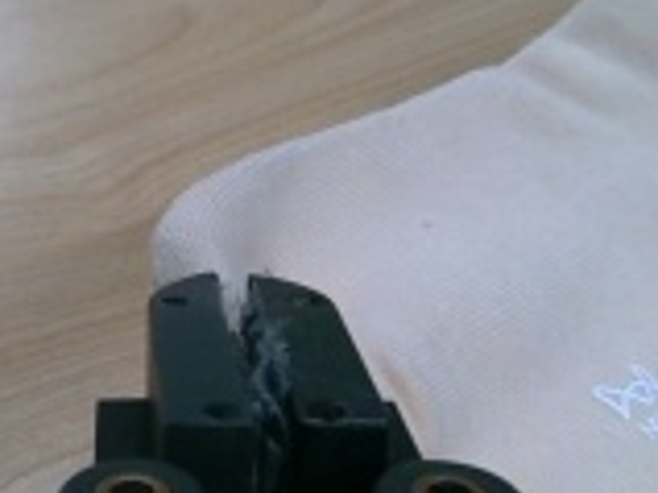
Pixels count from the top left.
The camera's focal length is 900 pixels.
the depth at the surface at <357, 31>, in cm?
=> 24 centimetres
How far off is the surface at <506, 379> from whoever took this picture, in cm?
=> 15 centimetres
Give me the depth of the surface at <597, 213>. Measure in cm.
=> 18 centimetres
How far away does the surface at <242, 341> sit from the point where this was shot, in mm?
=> 106 millimetres
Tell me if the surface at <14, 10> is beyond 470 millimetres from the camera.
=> No
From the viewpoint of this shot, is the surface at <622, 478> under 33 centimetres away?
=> Yes
